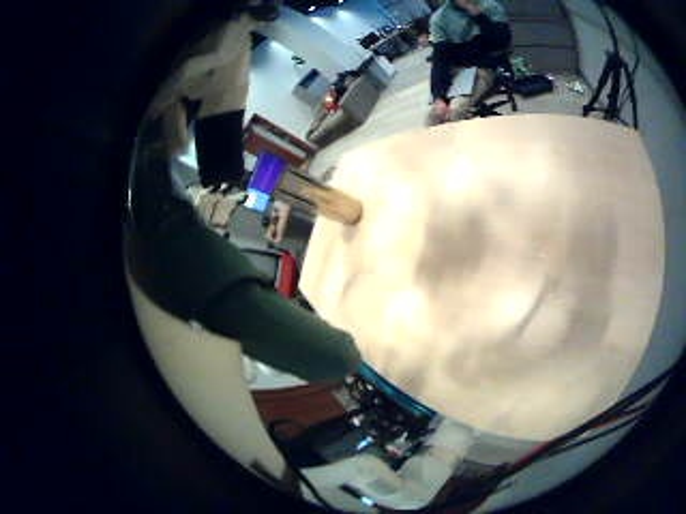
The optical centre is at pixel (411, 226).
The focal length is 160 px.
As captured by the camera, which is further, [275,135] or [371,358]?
[275,135]

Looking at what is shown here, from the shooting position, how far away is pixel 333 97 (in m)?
2.33

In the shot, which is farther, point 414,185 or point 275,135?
point 275,135

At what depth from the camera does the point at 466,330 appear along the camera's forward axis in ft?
0.88

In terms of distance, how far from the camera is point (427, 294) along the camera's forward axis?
335 millimetres

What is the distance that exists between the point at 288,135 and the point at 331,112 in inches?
53.75

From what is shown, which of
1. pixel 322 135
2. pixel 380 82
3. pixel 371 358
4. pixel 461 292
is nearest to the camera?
pixel 461 292

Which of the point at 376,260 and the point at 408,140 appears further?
the point at 408,140

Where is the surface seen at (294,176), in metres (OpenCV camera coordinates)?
(-0.306, -0.129, 0.350)

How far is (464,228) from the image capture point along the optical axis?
13.27 inches

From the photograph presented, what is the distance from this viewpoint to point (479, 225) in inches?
12.62

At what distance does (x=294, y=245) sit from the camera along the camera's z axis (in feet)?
7.27

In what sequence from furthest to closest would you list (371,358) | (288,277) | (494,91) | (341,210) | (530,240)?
(288,277) → (494,91) → (341,210) → (371,358) → (530,240)

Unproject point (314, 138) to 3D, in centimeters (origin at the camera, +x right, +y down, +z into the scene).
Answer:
(-215.7, -194.3, 291.2)

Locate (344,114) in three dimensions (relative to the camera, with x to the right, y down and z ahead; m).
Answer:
(-1.176, -1.935, 2.296)

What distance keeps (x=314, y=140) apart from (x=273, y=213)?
245.7 centimetres

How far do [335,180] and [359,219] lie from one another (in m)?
0.35

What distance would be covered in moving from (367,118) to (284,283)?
109.51 inches

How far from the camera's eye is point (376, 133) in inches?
81.04

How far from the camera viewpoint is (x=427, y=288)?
0.34m

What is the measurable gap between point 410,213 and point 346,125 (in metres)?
3.08

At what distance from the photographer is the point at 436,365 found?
0.888 feet

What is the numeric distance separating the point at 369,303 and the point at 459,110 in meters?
0.93
